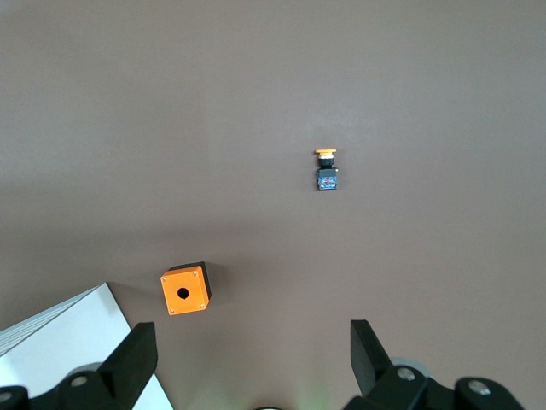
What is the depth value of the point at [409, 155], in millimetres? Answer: 644mm
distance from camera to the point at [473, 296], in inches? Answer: 26.8in
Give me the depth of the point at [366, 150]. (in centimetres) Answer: 64.3cm
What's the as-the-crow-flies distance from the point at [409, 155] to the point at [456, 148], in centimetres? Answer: 9.3cm
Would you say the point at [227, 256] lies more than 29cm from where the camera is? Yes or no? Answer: Yes
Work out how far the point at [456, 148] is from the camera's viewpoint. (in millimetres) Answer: 641mm
